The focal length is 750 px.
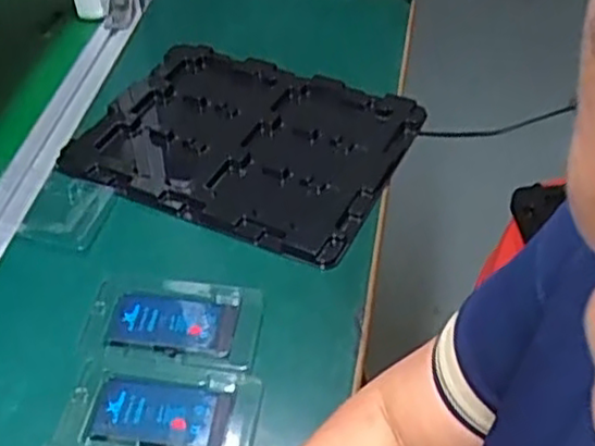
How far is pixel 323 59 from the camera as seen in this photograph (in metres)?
0.841

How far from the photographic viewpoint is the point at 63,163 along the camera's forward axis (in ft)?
2.183

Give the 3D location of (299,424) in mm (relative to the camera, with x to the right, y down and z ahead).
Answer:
(1, 133, 494)

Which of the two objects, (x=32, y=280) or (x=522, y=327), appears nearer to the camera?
(x=522, y=327)

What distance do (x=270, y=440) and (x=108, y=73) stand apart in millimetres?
451

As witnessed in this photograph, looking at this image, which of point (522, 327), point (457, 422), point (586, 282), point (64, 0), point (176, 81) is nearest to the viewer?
point (586, 282)

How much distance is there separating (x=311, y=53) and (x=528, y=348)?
571 millimetres

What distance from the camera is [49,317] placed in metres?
0.558

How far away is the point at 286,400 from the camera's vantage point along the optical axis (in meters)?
0.503

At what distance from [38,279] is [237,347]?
17.6 centimetres

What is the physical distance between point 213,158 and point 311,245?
135 millimetres

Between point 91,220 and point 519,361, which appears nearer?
point 519,361

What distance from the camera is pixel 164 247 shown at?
60.1cm

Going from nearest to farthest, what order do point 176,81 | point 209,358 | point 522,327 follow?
point 522,327 → point 209,358 → point 176,81

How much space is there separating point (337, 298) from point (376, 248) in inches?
2.21

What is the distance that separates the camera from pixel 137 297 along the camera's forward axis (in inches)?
22.03

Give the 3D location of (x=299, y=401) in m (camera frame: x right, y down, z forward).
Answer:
(0.001, 0.120, 0.504)

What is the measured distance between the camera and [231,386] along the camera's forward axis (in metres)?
0.507

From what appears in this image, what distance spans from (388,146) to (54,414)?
36.7 centimetres

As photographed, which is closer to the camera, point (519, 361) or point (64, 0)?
point (519, 361)

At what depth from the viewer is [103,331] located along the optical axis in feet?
1.765

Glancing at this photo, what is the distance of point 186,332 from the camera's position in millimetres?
544

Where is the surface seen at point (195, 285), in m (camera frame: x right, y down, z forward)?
(-0.078, 0.047, 0.567)
